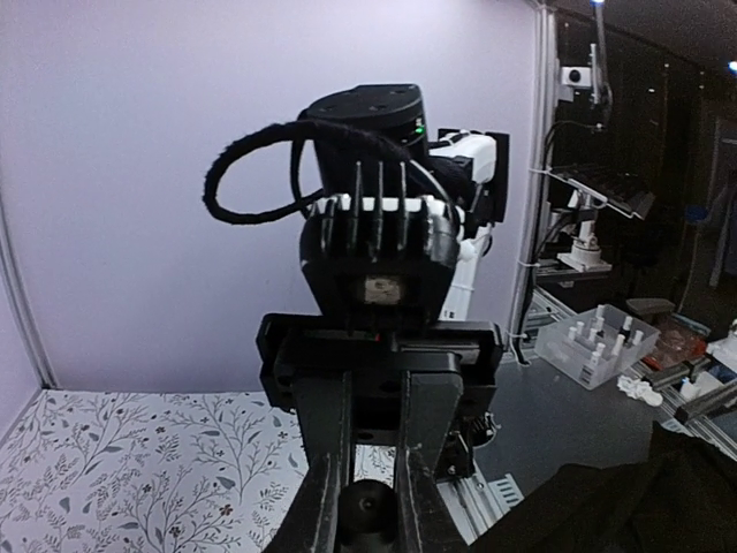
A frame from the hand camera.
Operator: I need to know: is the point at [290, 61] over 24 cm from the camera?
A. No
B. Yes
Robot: B
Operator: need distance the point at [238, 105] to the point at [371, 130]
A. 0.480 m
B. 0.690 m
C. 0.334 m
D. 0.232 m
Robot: A
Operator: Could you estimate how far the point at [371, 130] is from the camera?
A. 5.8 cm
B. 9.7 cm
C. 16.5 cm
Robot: C
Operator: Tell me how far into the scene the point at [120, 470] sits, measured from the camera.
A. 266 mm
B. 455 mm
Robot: B
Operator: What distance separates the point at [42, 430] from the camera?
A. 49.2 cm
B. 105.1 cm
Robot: A
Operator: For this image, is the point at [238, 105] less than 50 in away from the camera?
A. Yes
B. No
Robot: A
